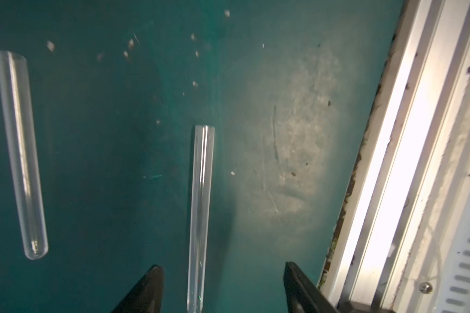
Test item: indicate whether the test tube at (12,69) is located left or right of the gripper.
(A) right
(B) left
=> B
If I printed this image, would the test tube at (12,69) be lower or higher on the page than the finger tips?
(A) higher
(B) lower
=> A
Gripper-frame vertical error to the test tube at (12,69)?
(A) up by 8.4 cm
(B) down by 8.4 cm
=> A
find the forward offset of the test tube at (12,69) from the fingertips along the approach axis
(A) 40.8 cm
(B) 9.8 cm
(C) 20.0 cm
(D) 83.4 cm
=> B
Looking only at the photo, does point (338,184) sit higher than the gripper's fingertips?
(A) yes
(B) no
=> A
